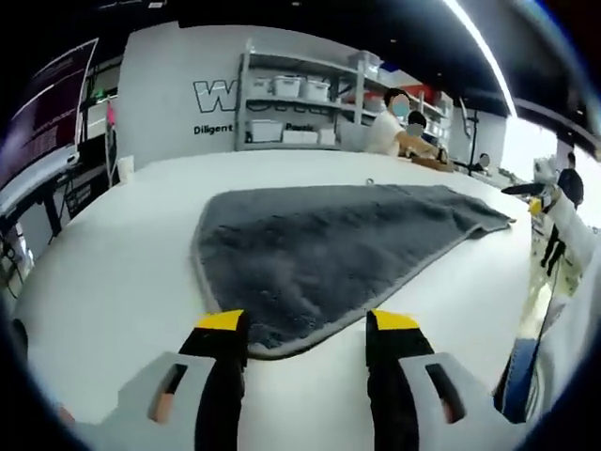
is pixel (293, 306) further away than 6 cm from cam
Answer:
Yes
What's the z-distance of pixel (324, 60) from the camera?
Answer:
The camera is 232.2 cm from pixel (324, 60).
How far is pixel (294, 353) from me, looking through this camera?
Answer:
About 10.0 cm.
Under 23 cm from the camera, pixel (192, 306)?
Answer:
Yes
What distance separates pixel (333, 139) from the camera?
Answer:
266.9 cm from the camera.
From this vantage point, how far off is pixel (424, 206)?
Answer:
31.1 cm from the camera.
